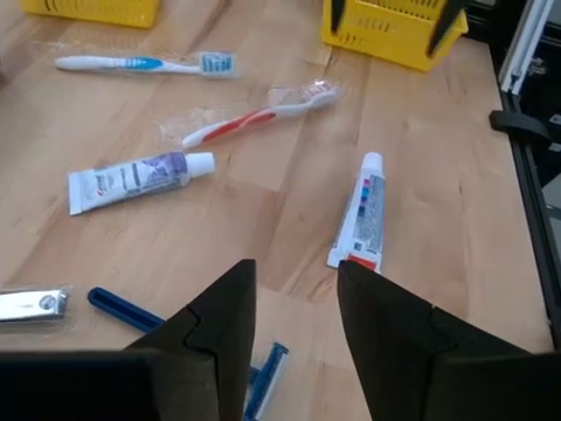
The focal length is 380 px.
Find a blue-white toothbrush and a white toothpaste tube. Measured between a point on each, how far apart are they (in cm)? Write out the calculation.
Blue-white toothbrush: at (216, 66), depth ≈ 34.7 cm
White toothpaste tube: at (102, 186), depth ≈ 25.4 cm
Difference across the image ≈ 13.4 cm
Depth difference = 34.7 - 25.4 = 9.3 cm
Total distance = sqrt(difference across the image^2 + depth difference^2) = sqrt(13.4^2 + 9.3^2) = 16.3 cm
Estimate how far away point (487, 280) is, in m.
0.267
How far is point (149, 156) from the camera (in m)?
0.288
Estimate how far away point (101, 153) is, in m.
0.282
